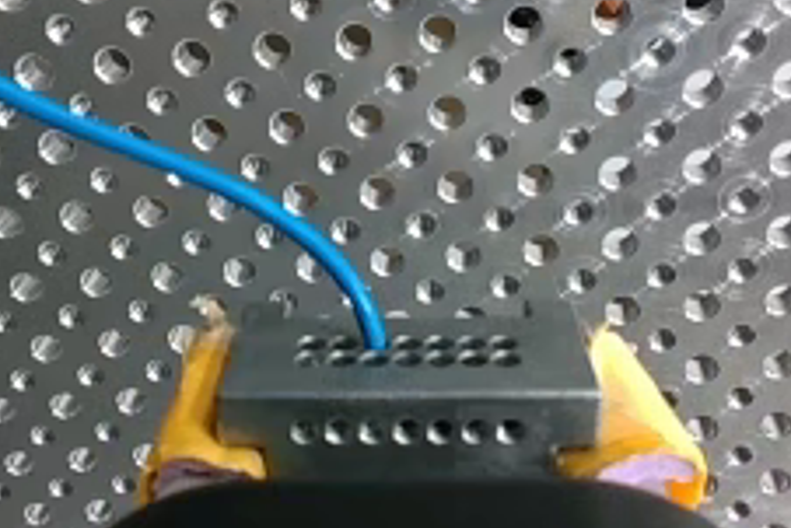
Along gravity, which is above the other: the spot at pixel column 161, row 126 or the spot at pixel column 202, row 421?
The spot at pixel column 202, row 421.
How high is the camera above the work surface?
9.5 inches.
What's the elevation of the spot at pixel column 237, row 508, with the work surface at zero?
7.0 inches.
